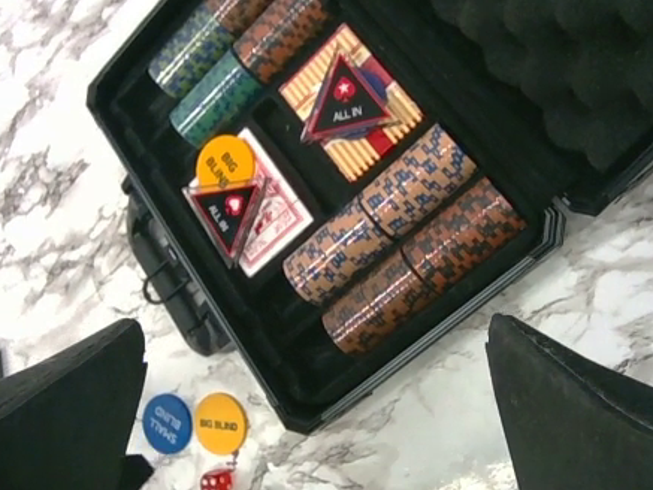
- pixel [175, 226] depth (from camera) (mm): 431
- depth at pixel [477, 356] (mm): 378
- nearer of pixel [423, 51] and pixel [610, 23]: pixel [610, 23]
